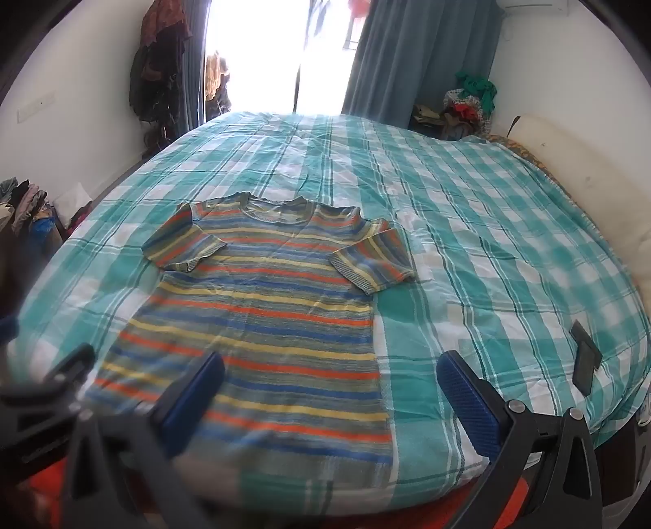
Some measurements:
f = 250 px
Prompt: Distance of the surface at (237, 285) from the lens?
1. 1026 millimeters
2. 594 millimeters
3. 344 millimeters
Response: 3. 344 millimeters

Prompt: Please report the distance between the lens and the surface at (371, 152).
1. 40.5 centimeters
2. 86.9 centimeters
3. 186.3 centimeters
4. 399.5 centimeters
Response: 2. 86.9 centimeters

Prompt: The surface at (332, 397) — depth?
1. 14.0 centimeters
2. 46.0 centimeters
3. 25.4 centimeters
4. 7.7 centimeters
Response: 3. 25.4 centimeters

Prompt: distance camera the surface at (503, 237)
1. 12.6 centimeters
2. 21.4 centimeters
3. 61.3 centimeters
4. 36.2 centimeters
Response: 3. 61.3 centimeters

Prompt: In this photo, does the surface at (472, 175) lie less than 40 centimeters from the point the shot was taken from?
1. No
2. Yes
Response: 1. No

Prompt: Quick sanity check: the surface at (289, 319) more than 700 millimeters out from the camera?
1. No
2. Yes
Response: 1. No

